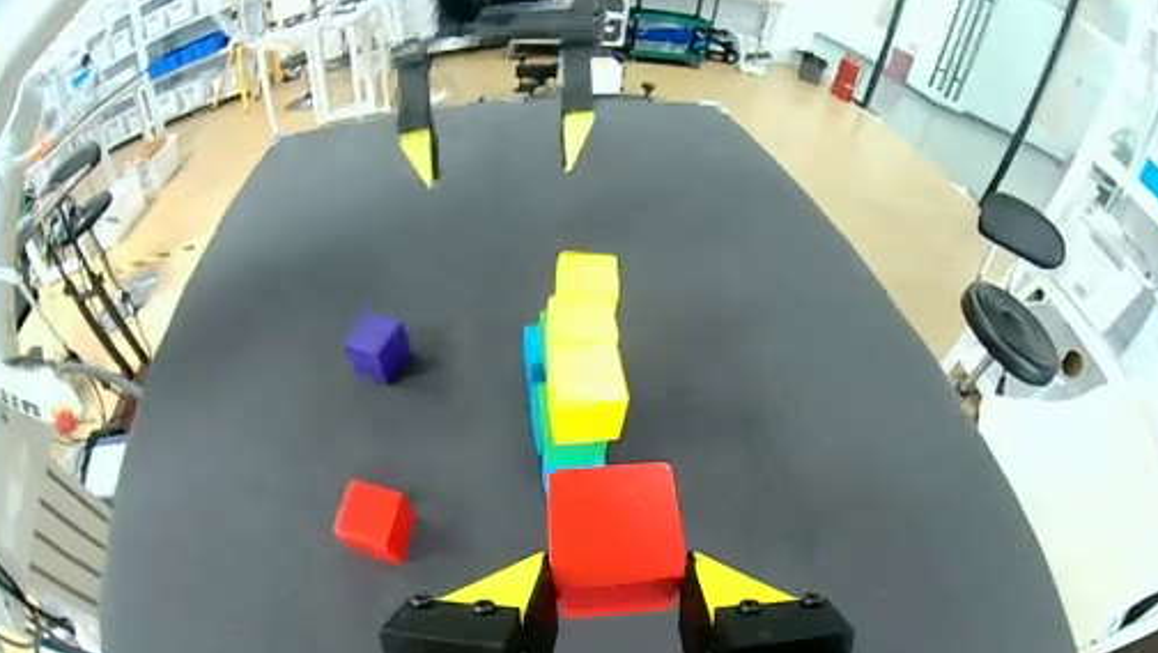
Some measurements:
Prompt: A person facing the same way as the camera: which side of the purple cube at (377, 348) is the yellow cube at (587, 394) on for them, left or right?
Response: right

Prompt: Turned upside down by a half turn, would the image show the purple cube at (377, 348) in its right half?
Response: yes

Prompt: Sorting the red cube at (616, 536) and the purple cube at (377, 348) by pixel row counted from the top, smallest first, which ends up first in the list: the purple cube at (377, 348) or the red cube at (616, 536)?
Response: the purple cube

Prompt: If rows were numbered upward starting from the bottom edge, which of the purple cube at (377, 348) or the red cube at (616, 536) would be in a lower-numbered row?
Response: the red cube

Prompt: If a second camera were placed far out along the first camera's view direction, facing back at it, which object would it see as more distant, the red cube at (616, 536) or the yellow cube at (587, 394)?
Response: the red cube

